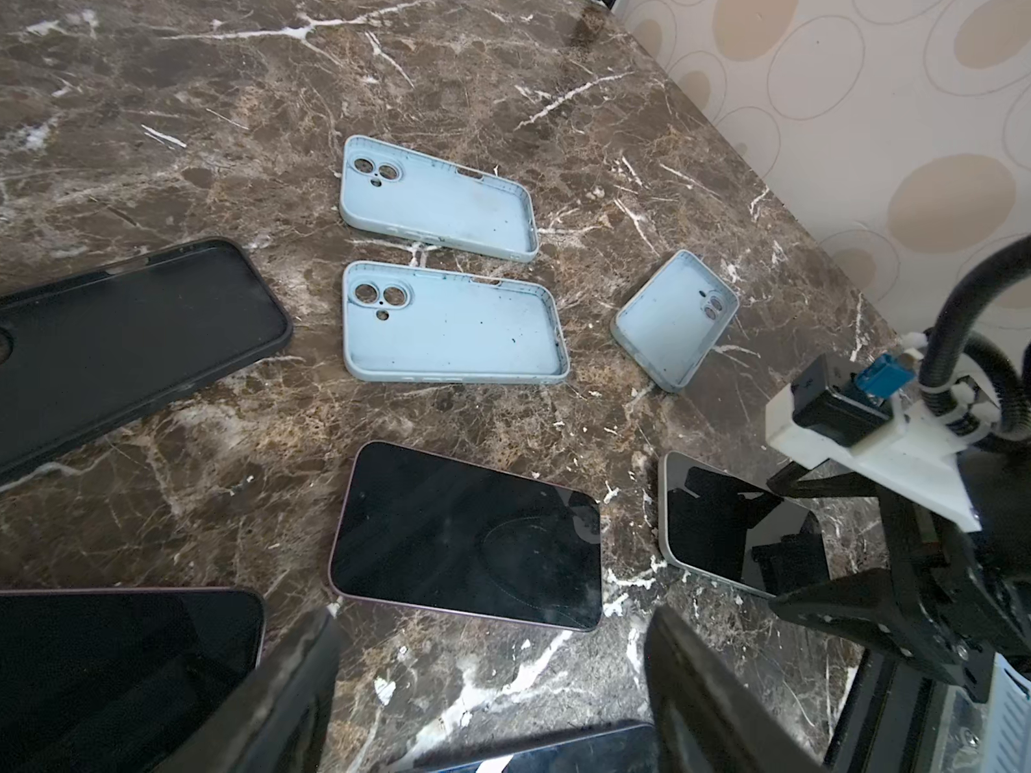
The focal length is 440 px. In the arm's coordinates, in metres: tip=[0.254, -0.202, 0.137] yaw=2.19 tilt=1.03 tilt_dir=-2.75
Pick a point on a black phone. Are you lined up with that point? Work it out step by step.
Black phone: at (13, 679)
Going straight down, the gripper lands at: (386, 647)
Gap right in the picture: about -0.130 m
Gap up in the picture: about -0.009 m
Picture right, in the arm's axes = (cos(yaw), sin(yaw)) = (cos(2.19), sin(2.19)) = (-0.580, 0.814)
Picture up, in the arm's axes = (-sin(yaw), cos(yaw)) = (-0.814, -0.580)
Move = gap right * picture right + gap up * picture up = -0.130 * (-0.580, 0.814) + (-0.009) * (-0.814, -0.580) = (0.083, -0.101) m
Goal = tip + move = (0.254, -0.202) + (0.083, -0.101) = (0.337, -0.303) m
Length of the move = sqrt(0.083^2 + (-0.101)^2) = 0.131 m
Lined up (within 0.02 m)? 0.131 >= 0.02, so no
